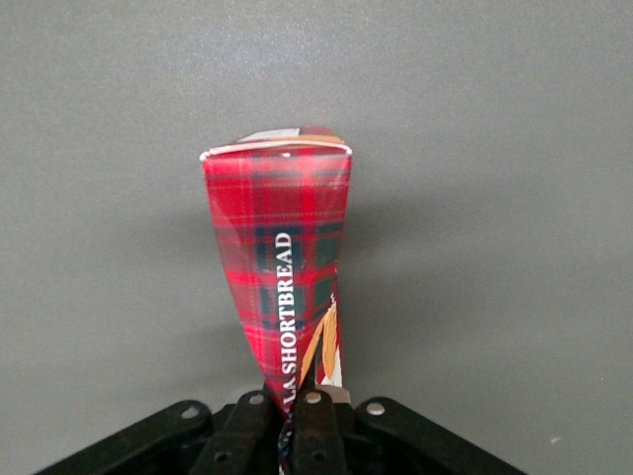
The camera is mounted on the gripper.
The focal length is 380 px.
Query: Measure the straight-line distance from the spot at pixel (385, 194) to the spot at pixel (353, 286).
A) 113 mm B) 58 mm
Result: B) 58 mm
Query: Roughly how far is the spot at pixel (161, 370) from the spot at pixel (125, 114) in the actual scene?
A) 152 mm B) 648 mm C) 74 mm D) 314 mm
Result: A) 152 mm
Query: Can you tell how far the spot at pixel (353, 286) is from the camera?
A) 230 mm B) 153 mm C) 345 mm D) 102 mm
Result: A) 230 mm
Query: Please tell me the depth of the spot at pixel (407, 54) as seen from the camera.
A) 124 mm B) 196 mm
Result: B) 196 mm
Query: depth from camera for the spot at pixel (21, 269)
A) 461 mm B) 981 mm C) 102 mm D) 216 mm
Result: D) 216 mm
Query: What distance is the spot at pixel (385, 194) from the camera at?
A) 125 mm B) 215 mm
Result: B) 215 mm
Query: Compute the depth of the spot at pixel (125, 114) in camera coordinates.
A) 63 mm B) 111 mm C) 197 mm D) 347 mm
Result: C) 197 mm
